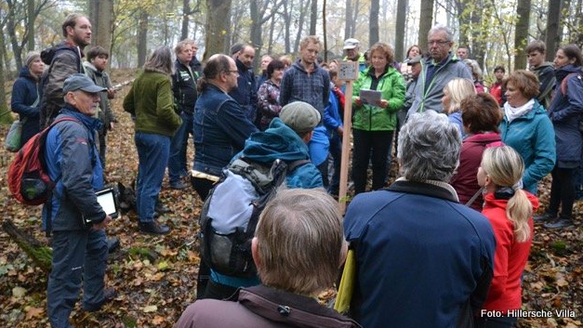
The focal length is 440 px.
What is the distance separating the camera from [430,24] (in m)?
10.2

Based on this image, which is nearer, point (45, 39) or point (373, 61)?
point (373, 61)

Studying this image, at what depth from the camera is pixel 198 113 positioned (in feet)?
13.3

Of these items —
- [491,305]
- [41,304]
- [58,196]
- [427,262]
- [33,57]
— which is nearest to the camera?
[427,262]

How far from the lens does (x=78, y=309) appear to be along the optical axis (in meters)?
4.19

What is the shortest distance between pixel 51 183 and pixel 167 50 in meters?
2.47

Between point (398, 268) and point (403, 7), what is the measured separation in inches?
828

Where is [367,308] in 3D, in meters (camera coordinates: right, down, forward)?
(0.34, 0.64, 1.98)

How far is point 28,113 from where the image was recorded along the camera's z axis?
6.36 metres

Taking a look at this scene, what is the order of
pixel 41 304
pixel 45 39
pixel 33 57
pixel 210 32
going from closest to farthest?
pixel 41 304
pixel 33 57
pixel 210 32
pixel 45 39

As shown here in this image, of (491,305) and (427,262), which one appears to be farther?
(491,305)

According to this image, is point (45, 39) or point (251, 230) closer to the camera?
point (251, 230)

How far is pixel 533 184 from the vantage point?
4.00m

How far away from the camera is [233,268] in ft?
8.54

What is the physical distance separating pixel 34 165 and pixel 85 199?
47cm

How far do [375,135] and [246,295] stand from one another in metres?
4.98

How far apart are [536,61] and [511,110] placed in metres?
3.12

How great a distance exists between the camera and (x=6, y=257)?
514 centimetres

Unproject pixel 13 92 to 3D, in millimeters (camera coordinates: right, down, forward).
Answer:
(-4051, -1043, 6487)

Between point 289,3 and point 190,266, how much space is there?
36529mm

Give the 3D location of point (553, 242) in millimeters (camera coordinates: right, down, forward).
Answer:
(3064, 913, 5181)

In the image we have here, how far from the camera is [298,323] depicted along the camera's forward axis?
1266mm

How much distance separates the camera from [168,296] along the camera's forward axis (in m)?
4.46
